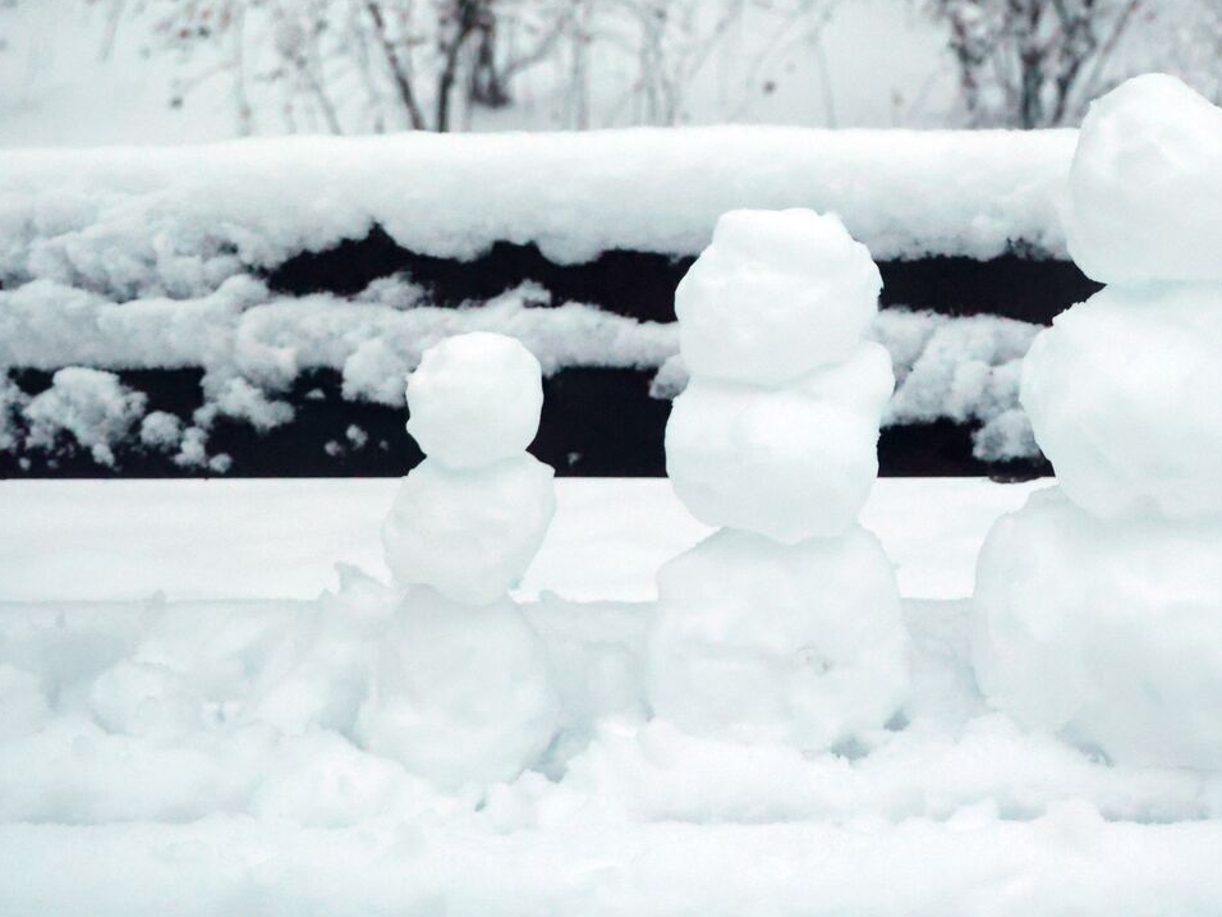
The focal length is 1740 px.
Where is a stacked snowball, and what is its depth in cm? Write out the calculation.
Position in the image: (1162, 462)
Edge pixels: (1152, 762), (1167, 81)
Size in the image = √((1167 − 1152)² + (762 − 81)²) = 681 px
Real size ≈ 40.5 cm
Depth = focal length × real size ÷ size in the image = 1740 × 40.5 ÷ 681 = 103.5 cm
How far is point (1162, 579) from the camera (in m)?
1.039
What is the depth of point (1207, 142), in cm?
100.5
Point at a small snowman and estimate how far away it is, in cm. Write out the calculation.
Position in the image: (464, 572)
Edge pixels: (455, 784), (481, 334)
Size in the image = √((481 − 455)² + (784 − 334)²) = 451 px
Real size ≈ 27.8 cm
Depth = focal length × real size ÷ size in the image = 1740 × 27.8 ÷ 451 = 107.3 cm
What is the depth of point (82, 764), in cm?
102.3
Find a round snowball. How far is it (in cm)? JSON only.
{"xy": [1156, 632], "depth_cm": 102.4}
